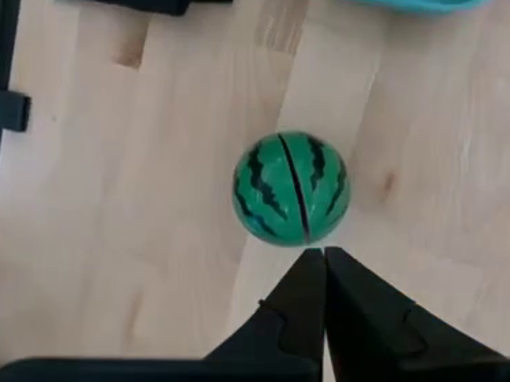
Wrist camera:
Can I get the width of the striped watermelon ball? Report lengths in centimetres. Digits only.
5.7
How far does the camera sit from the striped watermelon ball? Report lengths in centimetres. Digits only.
21.1
